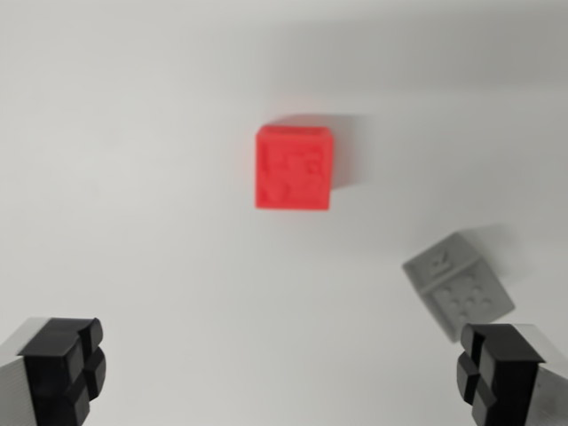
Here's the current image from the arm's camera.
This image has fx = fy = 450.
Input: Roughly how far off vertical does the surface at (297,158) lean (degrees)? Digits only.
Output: 89
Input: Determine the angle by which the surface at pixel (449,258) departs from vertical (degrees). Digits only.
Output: 3
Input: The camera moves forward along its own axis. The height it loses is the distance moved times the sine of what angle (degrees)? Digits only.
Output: 73
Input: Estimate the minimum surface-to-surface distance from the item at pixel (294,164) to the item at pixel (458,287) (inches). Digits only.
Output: 3.7
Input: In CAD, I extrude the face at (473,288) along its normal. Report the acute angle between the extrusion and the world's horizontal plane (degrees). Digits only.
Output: 89
